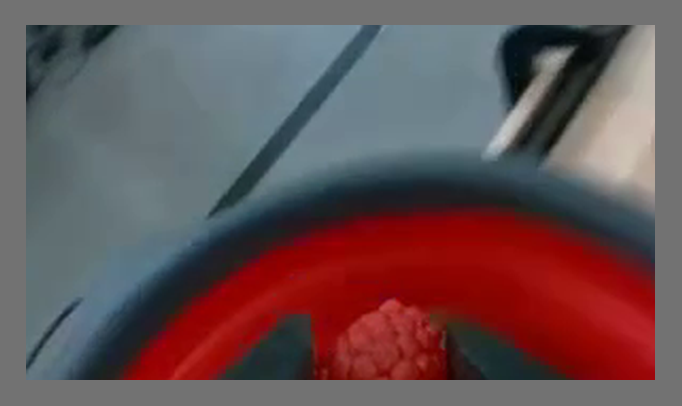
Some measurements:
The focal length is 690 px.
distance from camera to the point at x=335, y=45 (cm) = 206
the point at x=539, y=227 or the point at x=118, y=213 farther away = point at x=118, y=213
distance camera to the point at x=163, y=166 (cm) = 201
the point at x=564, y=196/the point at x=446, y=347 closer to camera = point at x=446, y=347
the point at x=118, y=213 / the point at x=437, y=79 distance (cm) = 96
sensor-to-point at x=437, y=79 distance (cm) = 180
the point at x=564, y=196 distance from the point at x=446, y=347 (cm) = 9
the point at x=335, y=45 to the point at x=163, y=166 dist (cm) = 62
